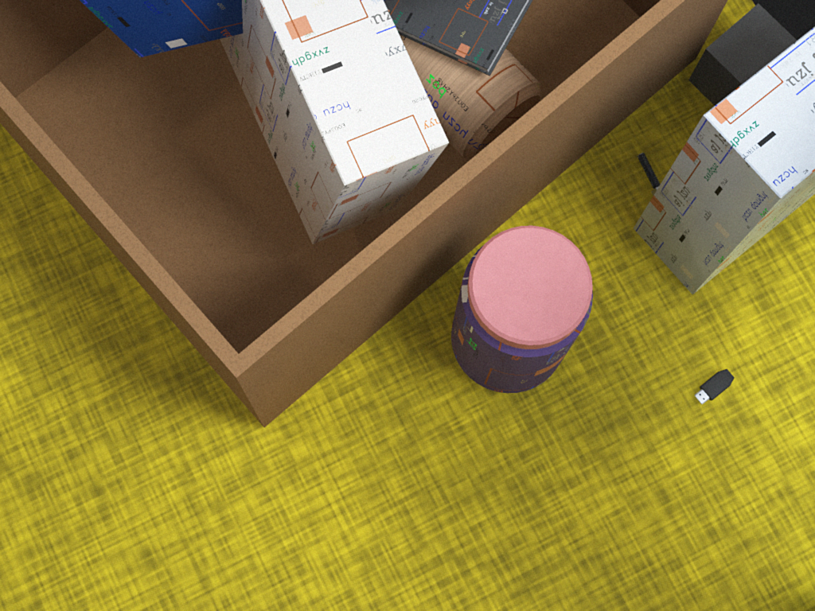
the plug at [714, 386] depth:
0.858 m.
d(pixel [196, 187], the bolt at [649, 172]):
0.311 m.
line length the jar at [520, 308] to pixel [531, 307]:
0.006 m.
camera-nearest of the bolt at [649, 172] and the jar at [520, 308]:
The jar.
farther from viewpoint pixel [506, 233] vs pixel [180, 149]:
Pixel [180, 149].
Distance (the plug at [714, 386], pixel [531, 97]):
0.226 m.
